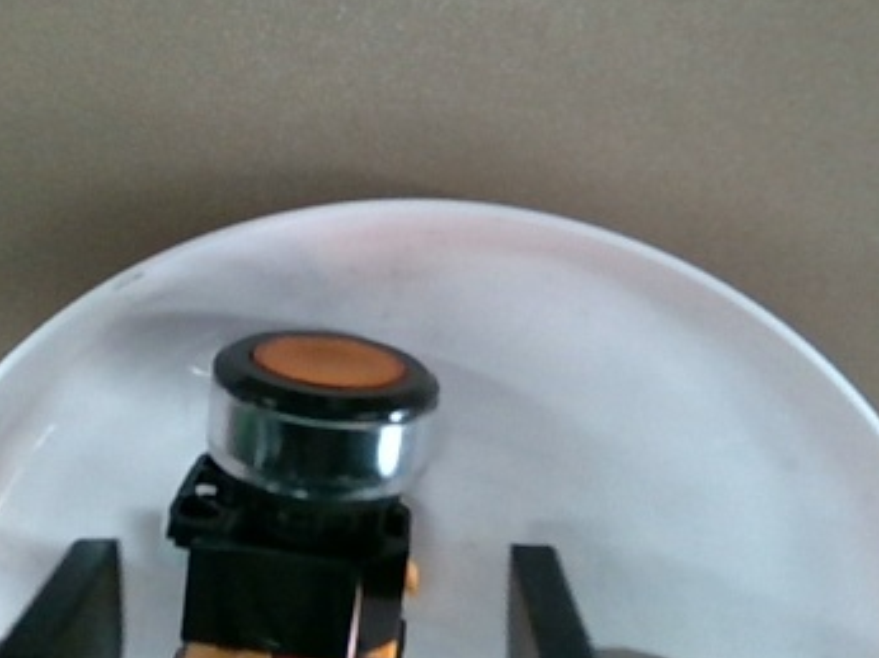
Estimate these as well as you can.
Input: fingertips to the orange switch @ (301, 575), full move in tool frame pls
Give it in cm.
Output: 0.1 left / 1.3 up / 2.1 back
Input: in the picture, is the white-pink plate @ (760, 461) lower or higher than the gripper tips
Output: higher
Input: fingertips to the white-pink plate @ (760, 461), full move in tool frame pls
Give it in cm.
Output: 7.3 right / 2.3 up / 0.0 back
